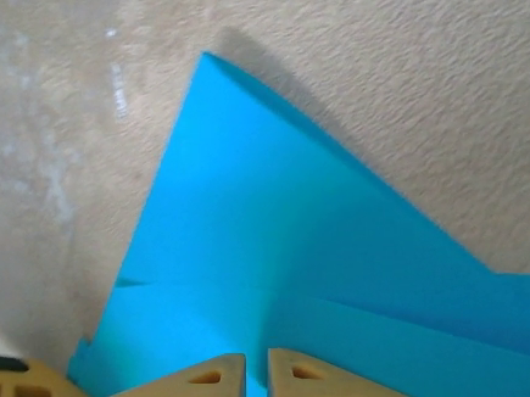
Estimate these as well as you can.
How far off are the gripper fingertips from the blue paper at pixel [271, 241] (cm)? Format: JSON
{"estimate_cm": 2.8}
